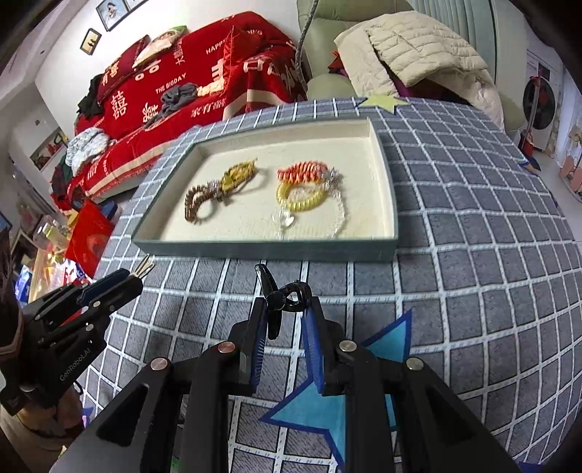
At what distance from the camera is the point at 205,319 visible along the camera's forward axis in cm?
19.0

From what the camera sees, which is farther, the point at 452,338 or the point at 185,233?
the point at 185,233

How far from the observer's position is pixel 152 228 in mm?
267

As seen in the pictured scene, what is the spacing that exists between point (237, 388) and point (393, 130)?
366 millimetres

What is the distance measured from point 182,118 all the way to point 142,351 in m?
1.175

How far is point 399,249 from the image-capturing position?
0.588ft

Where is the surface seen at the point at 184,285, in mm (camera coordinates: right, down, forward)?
(-105, 39, 217)

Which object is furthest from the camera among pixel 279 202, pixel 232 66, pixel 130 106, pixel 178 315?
pixel 130 106

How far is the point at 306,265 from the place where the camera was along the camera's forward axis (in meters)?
0.195

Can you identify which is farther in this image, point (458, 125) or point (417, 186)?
point (458, 125)

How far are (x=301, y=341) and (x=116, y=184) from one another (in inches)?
69.81

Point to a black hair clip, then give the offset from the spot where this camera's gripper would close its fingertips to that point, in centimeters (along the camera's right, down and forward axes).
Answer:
[280, 298], offset (-0.3, -1.1, -1.4)

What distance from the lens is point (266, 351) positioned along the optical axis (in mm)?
162

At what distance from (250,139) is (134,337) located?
32.2cm

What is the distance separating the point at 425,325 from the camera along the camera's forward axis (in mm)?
139

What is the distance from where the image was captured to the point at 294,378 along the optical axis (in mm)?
145

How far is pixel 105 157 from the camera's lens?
46.95 inches

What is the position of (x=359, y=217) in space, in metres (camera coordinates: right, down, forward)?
(0.073, -0.031, 0.207)
